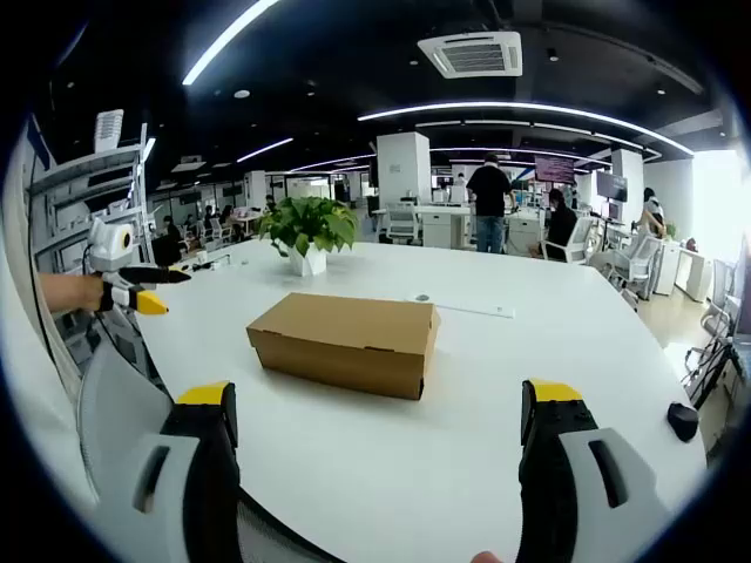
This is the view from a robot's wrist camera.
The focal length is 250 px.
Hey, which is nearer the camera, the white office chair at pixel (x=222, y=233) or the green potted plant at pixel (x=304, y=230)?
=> The green potted plant.
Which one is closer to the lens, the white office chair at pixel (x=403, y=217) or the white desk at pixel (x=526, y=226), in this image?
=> The white desk.
